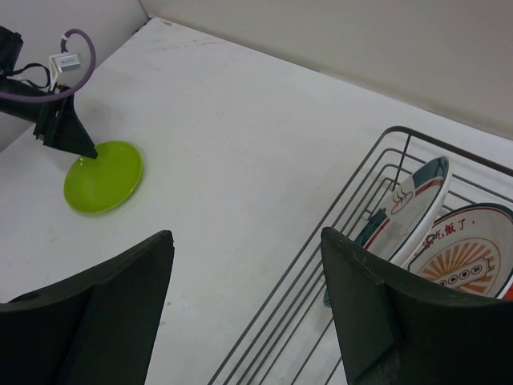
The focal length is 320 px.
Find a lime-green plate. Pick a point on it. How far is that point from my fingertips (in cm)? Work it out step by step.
Where the fingertips would meet: pixel (247, 235), depth ≈ 14.9 cm
Lime-green plate: pixel (98, 184), depth ≈ 56.5 cm
Forward = object depth - fingertip depth = 56.5 - 14.9 = 41.6 cm
Right of the fingertips ≈ -28.0 cm
Down from the fingertips ≈ -3.8 cm
Straight-line distance = sqrt(forward^2 + right^2 + down^2) = sqrt(41.6^2 + (-28.0)^2 + (-3.8)^2) = 50.3 cm
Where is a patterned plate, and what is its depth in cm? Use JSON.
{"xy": [463, 256], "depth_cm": 32.2}
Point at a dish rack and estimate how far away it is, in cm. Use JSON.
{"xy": [287, 345], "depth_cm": 40.0}
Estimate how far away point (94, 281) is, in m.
0.086
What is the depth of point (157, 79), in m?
0.678
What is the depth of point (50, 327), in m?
0.062
